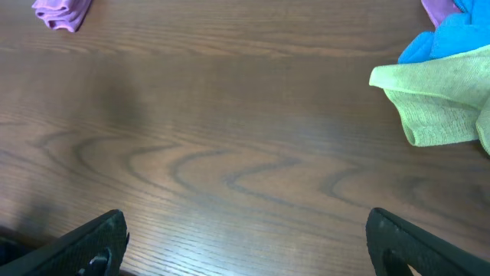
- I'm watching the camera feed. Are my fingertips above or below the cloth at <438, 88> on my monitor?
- Below
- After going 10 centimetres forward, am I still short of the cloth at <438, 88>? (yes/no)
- Yes
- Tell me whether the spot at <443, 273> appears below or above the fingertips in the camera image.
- Below
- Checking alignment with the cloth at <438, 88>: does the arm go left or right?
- Right
